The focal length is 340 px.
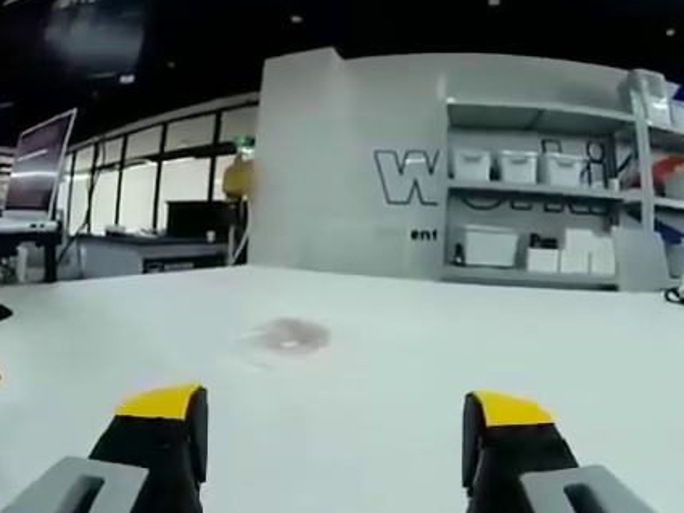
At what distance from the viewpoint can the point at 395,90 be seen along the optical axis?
9.065 feet

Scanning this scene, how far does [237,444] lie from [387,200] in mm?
2753

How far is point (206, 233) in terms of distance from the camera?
9.209ft

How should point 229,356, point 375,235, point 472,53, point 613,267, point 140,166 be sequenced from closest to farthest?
point 229,356
point 375,235
point 613,267
point 472,53
point 140,166

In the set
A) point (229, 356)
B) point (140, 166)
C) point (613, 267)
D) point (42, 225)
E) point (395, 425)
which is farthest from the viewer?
point (140, 166)

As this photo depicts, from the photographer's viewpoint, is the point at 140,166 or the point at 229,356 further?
the point at 140,166

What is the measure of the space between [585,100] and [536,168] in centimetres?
114.9

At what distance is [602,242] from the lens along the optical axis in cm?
189.5

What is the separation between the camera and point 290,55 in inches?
112.88

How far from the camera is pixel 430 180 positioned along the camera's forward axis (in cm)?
273.7

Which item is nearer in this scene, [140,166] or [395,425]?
[395,425]

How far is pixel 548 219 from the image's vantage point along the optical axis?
246.9 centimetres

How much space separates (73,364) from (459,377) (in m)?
0.395

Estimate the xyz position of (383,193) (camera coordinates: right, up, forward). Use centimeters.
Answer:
(35.9, 53.1, 284.8)

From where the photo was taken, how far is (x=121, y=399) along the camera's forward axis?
8.46 inches

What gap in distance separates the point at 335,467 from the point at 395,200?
2.752 m

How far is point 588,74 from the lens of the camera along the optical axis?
2.236 metres

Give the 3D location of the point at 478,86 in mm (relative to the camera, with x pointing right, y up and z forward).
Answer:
(1231, 1488, 2562)

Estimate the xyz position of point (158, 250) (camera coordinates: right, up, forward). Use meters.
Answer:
(-1.319, 0.034, 2.199)

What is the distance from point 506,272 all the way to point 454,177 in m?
0.742

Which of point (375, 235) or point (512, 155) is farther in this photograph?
point (512, 155)

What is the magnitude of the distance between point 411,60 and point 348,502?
326.5 centimetres

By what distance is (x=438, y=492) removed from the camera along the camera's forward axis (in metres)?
0.153
